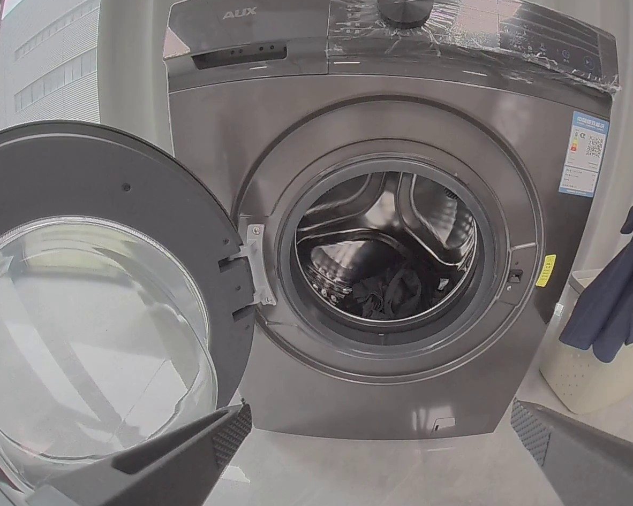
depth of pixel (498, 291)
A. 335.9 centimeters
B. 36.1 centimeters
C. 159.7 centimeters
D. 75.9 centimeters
B. 36.1 centimeters
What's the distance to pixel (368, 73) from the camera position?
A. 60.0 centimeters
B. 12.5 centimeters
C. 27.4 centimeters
C. 27.4 centimeters
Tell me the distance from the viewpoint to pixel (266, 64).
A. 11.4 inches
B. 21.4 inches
A. 11.4 inches
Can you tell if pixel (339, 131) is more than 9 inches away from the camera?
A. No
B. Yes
B. Yes
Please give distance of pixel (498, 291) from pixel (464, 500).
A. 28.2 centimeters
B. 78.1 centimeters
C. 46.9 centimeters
C. 46.9 centimeters
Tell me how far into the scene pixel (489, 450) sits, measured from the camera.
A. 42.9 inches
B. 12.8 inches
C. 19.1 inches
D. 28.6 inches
C. 19.1 inches
